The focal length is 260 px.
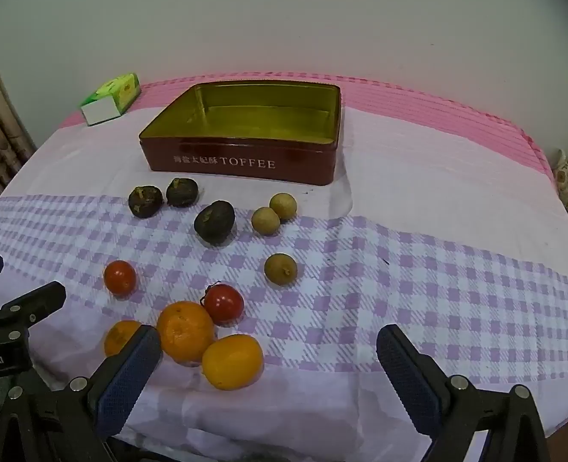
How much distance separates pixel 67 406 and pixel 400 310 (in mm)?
213

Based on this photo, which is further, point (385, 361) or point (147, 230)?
point (147, 230)

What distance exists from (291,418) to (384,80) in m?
0.58

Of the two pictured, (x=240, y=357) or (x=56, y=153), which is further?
(x=56, y=153)

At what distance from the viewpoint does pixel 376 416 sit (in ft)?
0.44

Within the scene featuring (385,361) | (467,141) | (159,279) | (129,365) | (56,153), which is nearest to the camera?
(129,365)

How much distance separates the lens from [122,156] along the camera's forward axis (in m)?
0.34

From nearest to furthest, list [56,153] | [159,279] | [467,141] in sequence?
[159,279] → [467,141] → [56,153]

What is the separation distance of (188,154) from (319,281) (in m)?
0.20

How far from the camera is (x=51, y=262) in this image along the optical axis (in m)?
0.22

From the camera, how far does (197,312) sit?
161 millimetres

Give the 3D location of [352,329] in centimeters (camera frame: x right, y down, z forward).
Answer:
(4.8, 6.7, 16.9)

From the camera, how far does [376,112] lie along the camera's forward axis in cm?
38.7

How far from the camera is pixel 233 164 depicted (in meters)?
0.28

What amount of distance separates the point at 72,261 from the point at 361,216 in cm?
30.9

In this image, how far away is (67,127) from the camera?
46.8 centimetres

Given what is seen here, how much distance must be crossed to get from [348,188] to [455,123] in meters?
0.32

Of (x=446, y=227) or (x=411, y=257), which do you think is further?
(x=446, y=227)

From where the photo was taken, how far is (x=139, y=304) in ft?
0.63

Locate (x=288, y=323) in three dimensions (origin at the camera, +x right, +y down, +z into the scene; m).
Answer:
(0.004, 0.068, 0.185)

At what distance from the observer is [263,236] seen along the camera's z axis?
0.23 metres

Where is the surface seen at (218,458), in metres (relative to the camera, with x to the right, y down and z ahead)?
(-0.037, 0.135, 0.110)

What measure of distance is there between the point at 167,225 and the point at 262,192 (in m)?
0.10
